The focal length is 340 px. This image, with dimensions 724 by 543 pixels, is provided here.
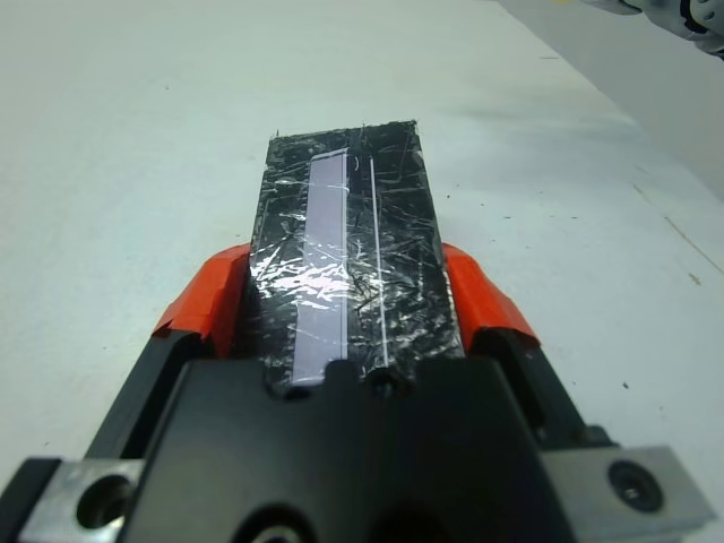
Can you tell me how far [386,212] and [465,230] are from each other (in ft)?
0.203

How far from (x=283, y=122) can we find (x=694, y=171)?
0.868 feet

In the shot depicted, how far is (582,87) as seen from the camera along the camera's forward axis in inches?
11.38

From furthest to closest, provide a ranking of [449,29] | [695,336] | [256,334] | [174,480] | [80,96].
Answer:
[449,29], [80,96], [695,336], [256,334], [174,480]

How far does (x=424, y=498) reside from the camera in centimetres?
4.3

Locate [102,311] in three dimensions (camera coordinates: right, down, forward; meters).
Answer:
(-0.088, 0.010, 0.124)

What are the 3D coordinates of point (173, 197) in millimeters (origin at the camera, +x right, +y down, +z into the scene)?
(-84, -44, 169)

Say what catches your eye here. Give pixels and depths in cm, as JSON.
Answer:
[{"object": "lid", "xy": [338, 260], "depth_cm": 10.7}]

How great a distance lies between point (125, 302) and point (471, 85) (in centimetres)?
29.6

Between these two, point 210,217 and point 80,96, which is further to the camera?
point 80,96

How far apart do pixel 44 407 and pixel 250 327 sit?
2.71 inches

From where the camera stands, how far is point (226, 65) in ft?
0.947

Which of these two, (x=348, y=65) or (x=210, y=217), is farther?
(x=348, y=65)

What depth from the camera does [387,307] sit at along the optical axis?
0.095 metres

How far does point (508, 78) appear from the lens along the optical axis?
0.292 metres

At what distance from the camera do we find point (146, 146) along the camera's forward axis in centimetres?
19.9

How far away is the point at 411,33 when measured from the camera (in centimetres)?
37.2

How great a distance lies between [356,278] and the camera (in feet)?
0.335
